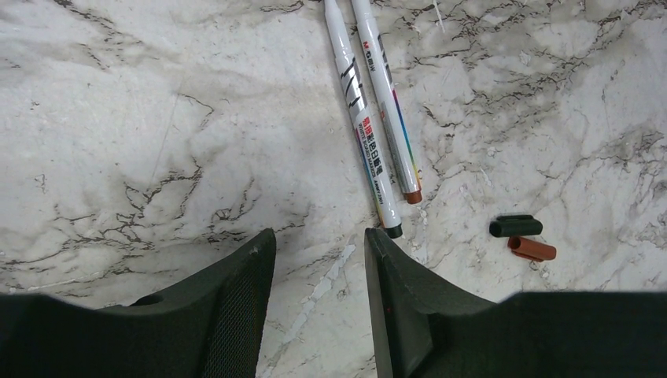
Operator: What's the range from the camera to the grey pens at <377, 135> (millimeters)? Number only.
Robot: 187
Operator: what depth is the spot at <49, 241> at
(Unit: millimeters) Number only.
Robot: 130
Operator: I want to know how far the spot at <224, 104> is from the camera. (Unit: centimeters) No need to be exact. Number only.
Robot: 15
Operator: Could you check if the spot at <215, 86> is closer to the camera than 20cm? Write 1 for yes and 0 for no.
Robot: 1
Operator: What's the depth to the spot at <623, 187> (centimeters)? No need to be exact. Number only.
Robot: 30
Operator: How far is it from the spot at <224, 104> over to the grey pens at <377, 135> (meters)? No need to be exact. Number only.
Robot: 0.08
